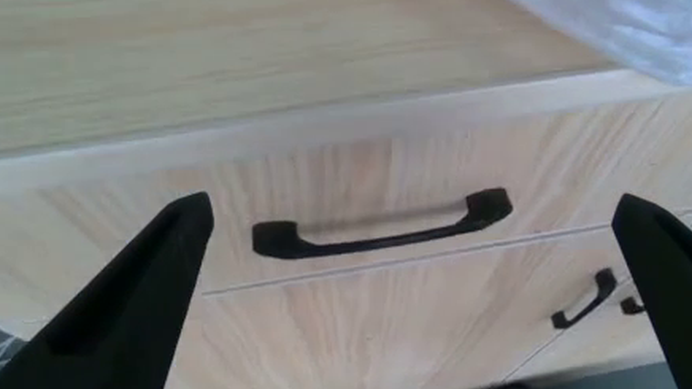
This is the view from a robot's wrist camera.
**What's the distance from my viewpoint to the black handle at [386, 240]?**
261mm

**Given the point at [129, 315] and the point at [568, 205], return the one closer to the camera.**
The point at [129, 315]

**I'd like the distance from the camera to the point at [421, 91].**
196mm

